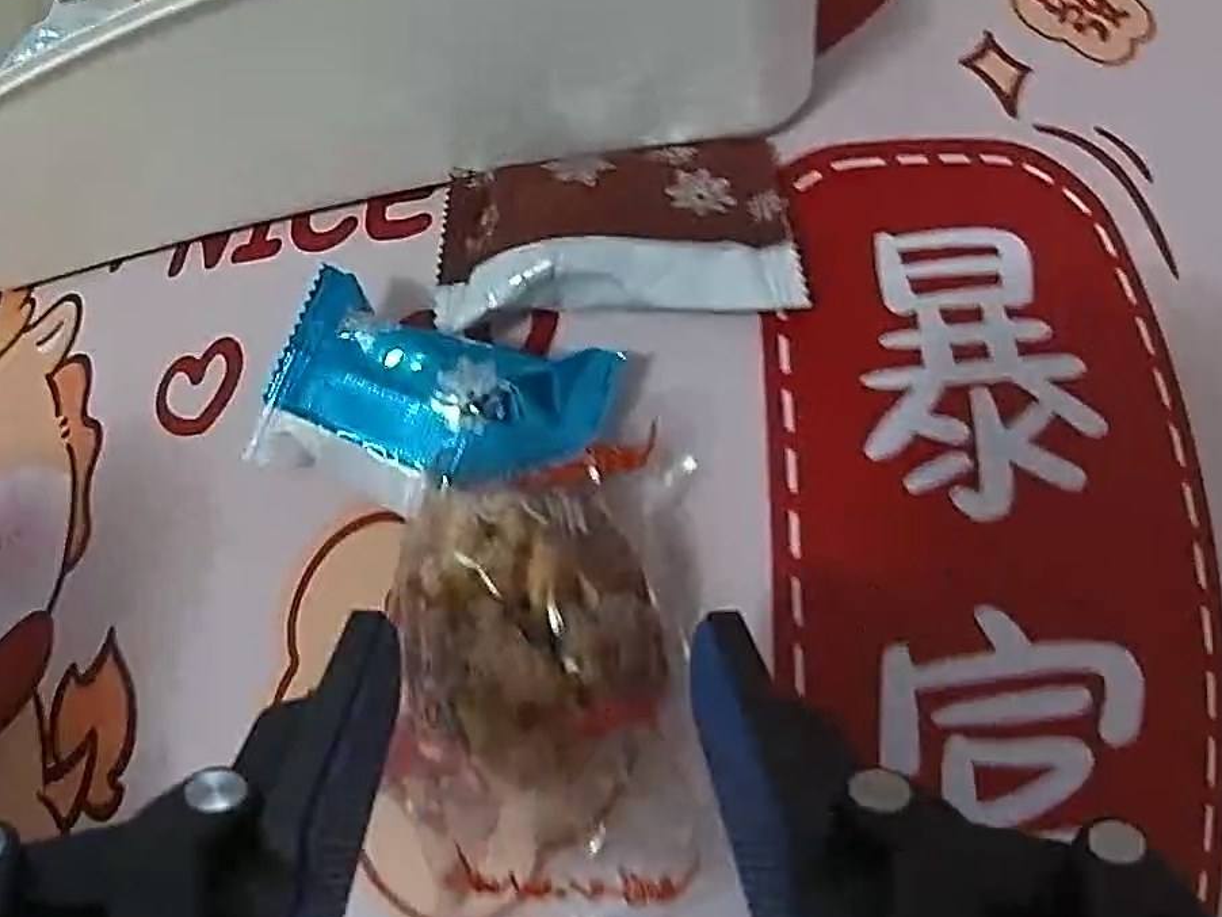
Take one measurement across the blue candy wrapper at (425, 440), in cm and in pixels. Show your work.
True size ≈ 3.8 cm
Edges: (405, 509), (457, 336)
Size in pixels = √((457 − 405)² + (509 − 336)²) = 181 px
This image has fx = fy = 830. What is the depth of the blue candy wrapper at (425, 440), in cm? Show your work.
Depth = focal length × true size ÷ size in pixels = 830 × 3.8 ÷ 181 = 17.4 cm
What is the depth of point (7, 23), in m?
0.269
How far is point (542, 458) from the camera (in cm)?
16.6
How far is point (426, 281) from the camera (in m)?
0.207
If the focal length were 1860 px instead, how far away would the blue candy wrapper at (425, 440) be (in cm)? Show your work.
Depth = focal length × true size ÷ size in pixels = 1860 × 3.8 ÷ 181 = 39.0 cm
